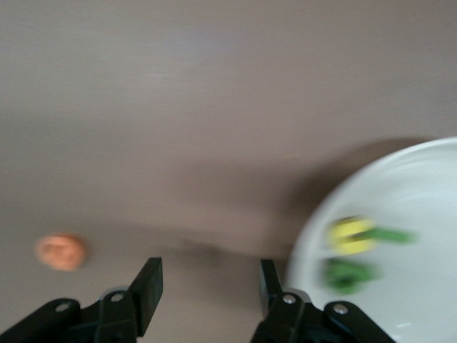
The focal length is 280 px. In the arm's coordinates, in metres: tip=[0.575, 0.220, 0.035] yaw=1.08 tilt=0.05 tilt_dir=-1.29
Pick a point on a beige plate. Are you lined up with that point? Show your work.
Beige plate: at (428, 186)
Spot straight below the gripper: (217, 245)
Gap right in the image ≈ 0.145 m
Gap up in the image ≈ 0.046 m
Image right, in the arm's axes = (cos(yaw), sin(yaw)) = (cos(1.08), sin(1.08)) = (0.471, 0.882)
Image up, in the arm's axes = (-sin(yaw), cos(yaw)) = (-0.882, 0.471)
Move = gap right · image right + gap up · image up = 0.145 · (0.471, 0.882) + 0.046 · (-0.882, 0.471) = (0.028, 0.150) m
New position = tip + move = (0.575, 0.220) + (0.028, 0.150) = (0.603, 0.370) m
Distance to move = √(0.028² + 0.150²) = 0.153 m
Lined up (within 0.02 m)? 0.153 ≥ 0.02, so no
